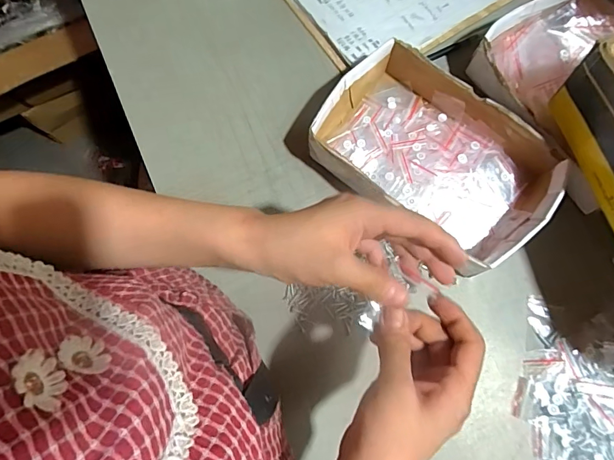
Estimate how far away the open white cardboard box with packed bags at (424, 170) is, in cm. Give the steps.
Edges: (341, 78), (541, 231)
True size ≈ 28.4 cm
Size in pixels = √((541 - 341)² + (231 - 78)²) = 252 px
Focal length ≈ 420 px
Depth = focal length × true size / size in pixels = 420 × 28.4 / 252 = 47.3 cm
